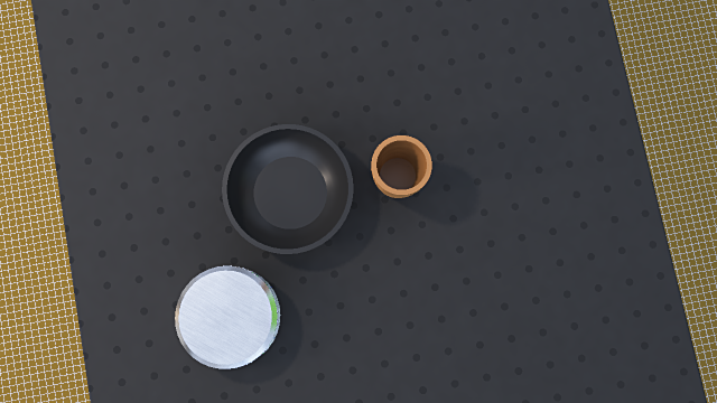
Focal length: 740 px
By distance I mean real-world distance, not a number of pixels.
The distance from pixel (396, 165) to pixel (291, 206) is 10.0 centimeters.
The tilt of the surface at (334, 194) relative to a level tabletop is 40°.
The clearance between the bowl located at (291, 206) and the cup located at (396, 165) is 1.7 centimeters.
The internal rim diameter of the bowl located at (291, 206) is 10.3 centimeters.
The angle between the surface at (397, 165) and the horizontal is 1°.
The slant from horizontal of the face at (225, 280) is 0°.
